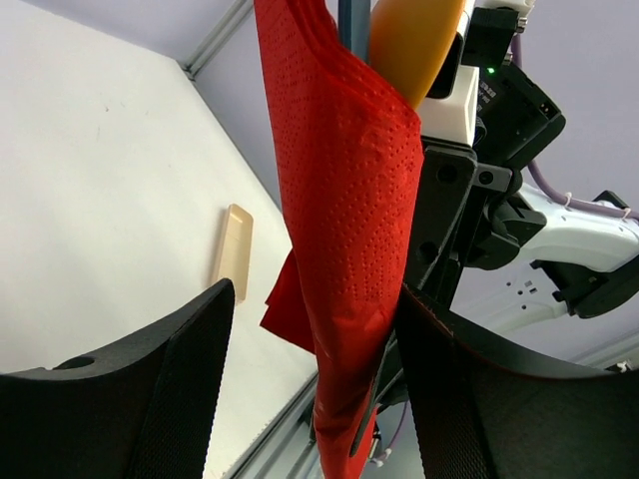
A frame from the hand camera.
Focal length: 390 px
[INFO] camera depth of the hanging roll located at (344, 200): 8 cm
[INFO] camera-to-spot at pixel (234, 442) distance: 41 cm
[INFO] the spot at pixel (235, 402) depth (from camera): 44 cm
[INFO] depth reading for the spot at pixel (139, 98): 66 cm
[INFO] measured distance the spot at pixel (235, 402) to the hanging roll located at (344, 200): 42 cm
[INFO] camera depth of the spot at pixel (156, 431): 8 cm
[INFO] the spot at pixel (542, 36) z distance from camera: 68 cm
[INFO] camera range to the spot at pixel (143, 261): 46 cm
